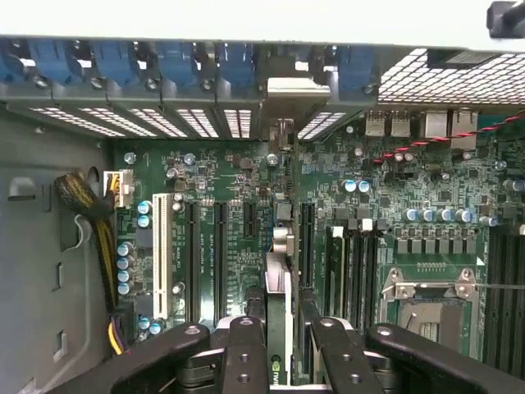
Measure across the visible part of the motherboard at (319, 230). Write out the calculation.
Actual span ≈ 27.7 cm
Edges: (117, 219), (490, 240)
Span in the image = sqrt((490 - 117)^2 + (240 - 219)^2) = 374 px
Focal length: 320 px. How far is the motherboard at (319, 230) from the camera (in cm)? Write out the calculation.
Distance = focal length * actual span / span in the image = 320 * 27.7 / 374 = 23.7 cm
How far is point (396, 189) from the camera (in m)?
0.24
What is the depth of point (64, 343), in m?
0.18
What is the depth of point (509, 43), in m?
0.09
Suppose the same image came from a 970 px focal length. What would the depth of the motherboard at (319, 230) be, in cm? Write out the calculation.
Distance = focal length * actual span / span in the image = 970 * 27.7 / 374 = 71.8 cm
